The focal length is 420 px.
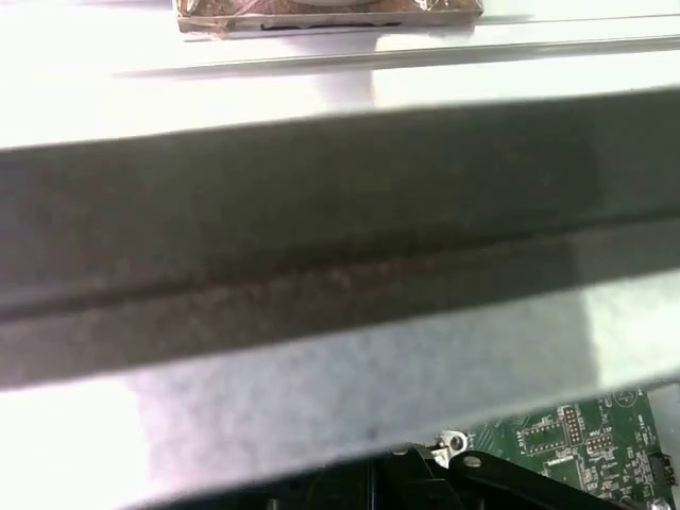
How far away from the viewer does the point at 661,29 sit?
9.81 inches

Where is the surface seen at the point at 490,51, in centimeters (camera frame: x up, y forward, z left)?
(11.5, 22.9, -8.4)

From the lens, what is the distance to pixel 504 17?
0.233 meters

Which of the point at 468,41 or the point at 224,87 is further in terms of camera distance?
the point at 468,41

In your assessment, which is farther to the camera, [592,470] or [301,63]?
[301,63]

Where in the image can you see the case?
(320, 223)

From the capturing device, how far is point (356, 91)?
0.214 meters

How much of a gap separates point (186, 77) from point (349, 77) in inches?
3.14

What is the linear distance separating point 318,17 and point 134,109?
3.98 inches

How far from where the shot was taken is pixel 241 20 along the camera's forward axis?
206mm

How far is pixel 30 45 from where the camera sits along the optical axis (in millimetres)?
191

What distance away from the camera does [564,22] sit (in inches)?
9.42

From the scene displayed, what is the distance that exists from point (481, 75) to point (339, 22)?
0.266ft

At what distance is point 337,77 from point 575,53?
0.139 meters

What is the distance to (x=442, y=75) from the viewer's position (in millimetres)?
223

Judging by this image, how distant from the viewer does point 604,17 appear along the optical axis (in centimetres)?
24.3

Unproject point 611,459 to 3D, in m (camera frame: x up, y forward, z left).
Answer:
(-0.089, 0.186, -0.122)
